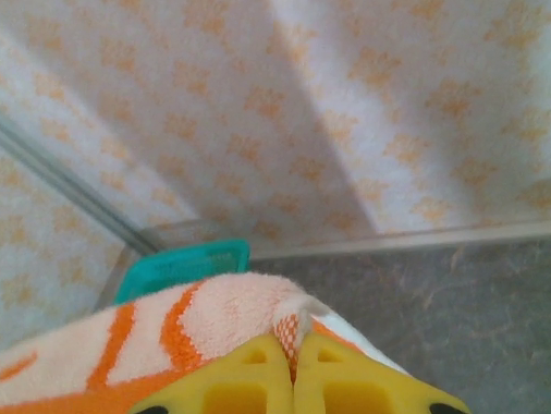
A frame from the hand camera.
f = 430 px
Is the camera closer to the surface at (88, 87) than to the surface at (323, 365)?
=> no
Compare the depth of the surface at (358, 376) and the surface at (414, 291). Which is farther?
=> The surface at (414, 291) lies farther out.
Is the surface at (3, 342) further away from the camera than the surface at (398, 172)?
=> yes
How far does the camera sit from the surface at (398, 171), in inches?
=> About 22 inches.
If I drew a straight line from the surface at (358, 376) to the surface at (88, 87), how long would it be, in inches?
=> About 24 inches, straight-line.
